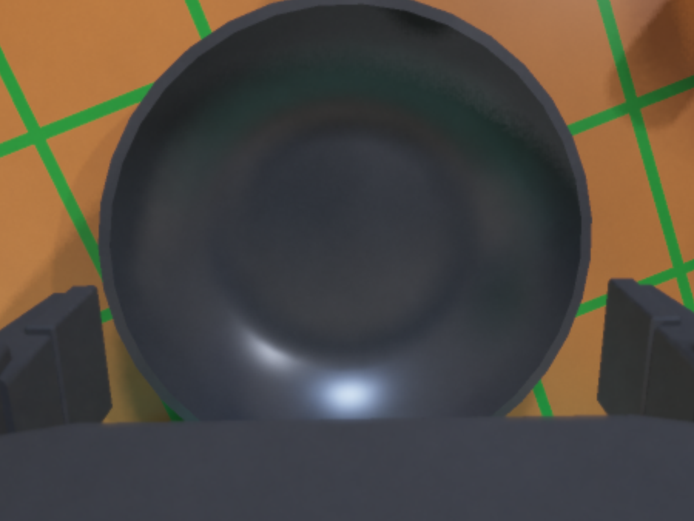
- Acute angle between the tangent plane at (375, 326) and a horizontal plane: 0 degrees
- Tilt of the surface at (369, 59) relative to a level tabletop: 43 degrees
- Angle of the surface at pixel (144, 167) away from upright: 36 degrees
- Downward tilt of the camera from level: 77 degrees
